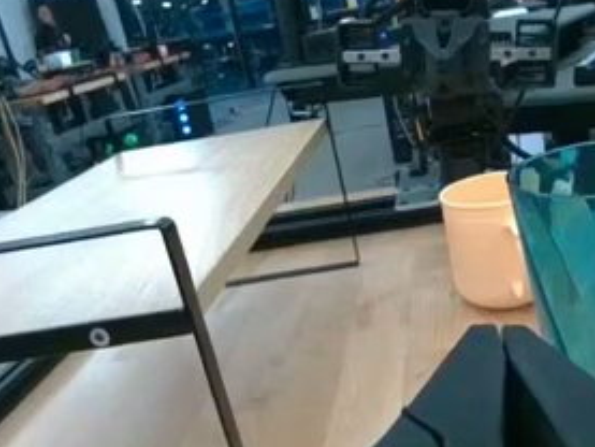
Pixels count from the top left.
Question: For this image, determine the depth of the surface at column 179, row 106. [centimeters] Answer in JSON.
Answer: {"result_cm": 447.5}

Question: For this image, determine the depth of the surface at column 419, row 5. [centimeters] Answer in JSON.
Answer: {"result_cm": 57.1}

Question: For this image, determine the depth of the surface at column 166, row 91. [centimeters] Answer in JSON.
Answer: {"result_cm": 456.8}

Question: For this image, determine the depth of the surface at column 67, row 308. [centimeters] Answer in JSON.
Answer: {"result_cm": 29.7}

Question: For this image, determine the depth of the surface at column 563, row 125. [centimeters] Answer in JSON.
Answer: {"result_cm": 97.5}

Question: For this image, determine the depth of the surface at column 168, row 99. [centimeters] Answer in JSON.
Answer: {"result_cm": 455.6}

